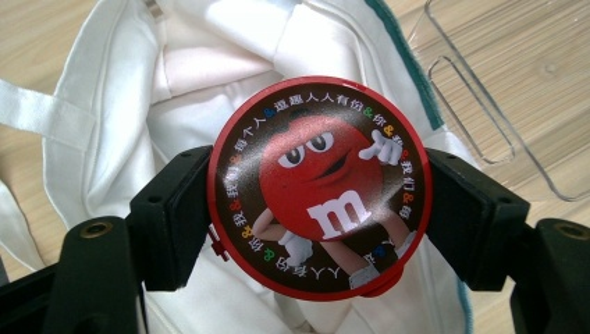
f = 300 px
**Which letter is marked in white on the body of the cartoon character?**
A lowercase m

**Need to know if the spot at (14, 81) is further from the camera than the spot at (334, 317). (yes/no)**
yes

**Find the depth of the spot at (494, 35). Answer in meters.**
From the viewpoint of this photo, the spot at (494, 35) is 0.28 meters away.

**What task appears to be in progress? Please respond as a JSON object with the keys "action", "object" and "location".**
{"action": "holding with a gripper", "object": "round container with a cartoon character on it", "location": "above an open white fabric item"}

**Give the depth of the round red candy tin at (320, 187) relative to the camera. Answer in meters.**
The round red candy tin at (320, 187) sits 0.09 meters from the camera.

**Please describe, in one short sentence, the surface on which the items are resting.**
The items are resting on a light-coloured surface with a wood-grain appearance.

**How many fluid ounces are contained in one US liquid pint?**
One US liquid pint contains 16 US fluid ounces.

